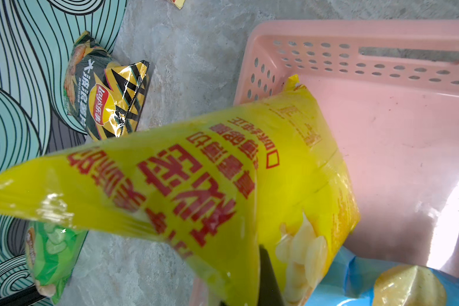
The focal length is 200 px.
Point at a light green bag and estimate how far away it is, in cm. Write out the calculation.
Location: (54, 243)
Endpoints: (25, 250), (73, 268)
Apparent span = √((73 - 25)² + (268 - 250)²) = 51 px
True span ≈ 10.4 cm
Distance from the camera = focal length × true span / apparent span = 200 × 10.4 / 51 = 40.8 cm
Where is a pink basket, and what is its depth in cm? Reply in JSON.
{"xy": [432, 125], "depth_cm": 18.4}
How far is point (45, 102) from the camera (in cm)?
39.9
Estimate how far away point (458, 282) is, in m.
0.14
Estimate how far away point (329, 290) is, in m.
0.16
